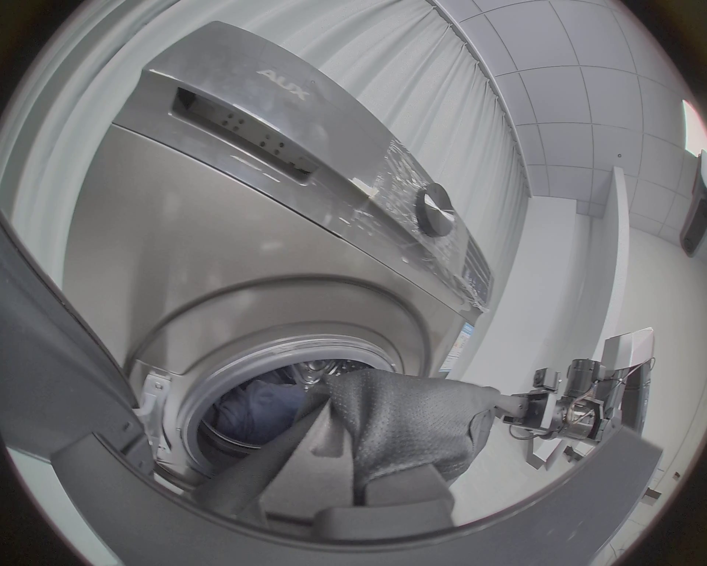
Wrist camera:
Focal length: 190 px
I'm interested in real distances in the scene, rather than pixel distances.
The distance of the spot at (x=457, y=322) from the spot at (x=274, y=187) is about 342 mm.
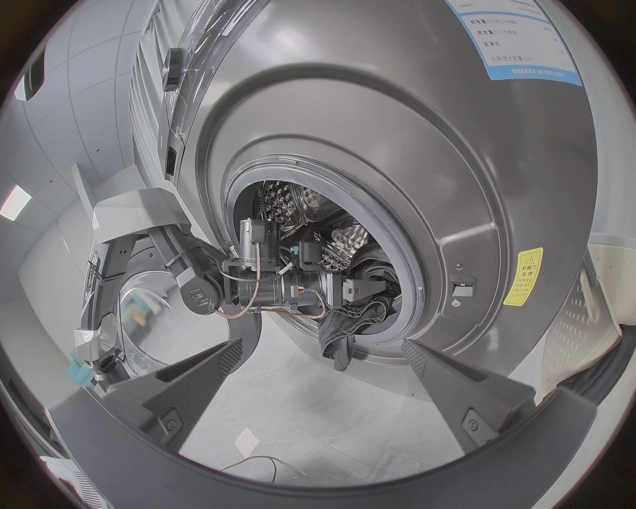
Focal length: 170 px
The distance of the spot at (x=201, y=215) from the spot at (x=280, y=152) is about 288 mm.
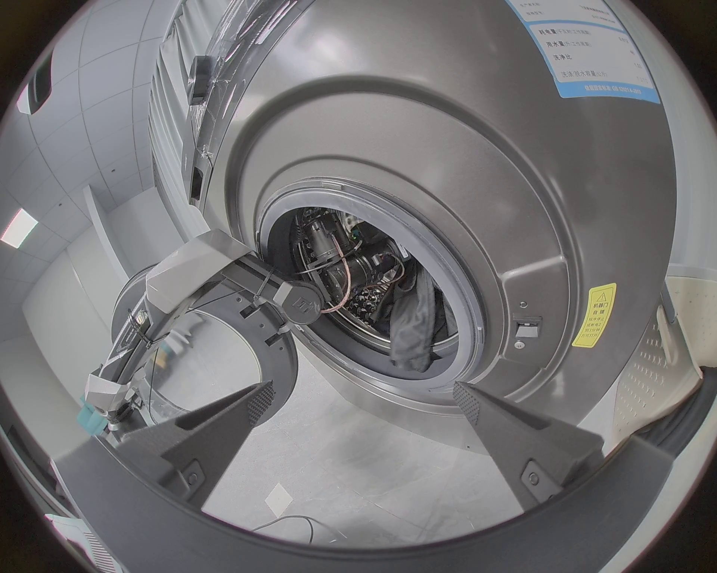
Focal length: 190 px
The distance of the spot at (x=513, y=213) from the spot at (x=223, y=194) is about 322 mm.
